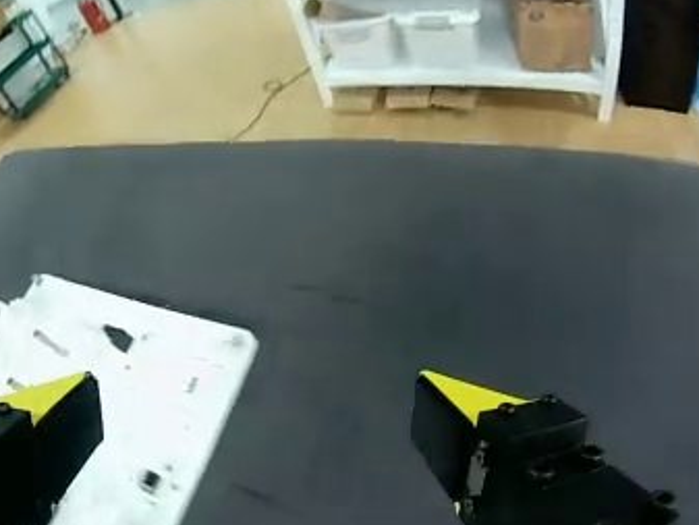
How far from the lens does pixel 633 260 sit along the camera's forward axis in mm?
301

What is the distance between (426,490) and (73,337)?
1.104ft

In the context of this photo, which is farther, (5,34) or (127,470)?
(5,34)

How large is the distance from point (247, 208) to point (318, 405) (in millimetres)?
214

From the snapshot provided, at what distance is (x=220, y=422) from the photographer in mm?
292

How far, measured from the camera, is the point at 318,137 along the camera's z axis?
1.52 metres

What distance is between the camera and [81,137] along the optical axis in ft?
6.32

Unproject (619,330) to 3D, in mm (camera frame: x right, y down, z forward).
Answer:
(198, 52, 274)

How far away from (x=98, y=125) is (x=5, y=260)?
186.3cm

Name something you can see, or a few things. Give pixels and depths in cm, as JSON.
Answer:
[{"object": "board", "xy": [179, 368], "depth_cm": 32.4}]

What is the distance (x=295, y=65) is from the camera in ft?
6.04

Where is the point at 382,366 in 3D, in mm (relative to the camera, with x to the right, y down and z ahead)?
(24, 73, 303)

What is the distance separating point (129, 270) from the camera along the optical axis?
0.41 m

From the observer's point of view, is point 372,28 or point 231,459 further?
point 372,28

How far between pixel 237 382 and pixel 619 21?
4.844ft

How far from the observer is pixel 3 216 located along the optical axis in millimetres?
535

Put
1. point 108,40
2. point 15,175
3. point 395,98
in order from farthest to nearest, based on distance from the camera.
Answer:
point 108,40 → point 395,98 → point 15,175

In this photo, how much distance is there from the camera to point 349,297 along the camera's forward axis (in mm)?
341
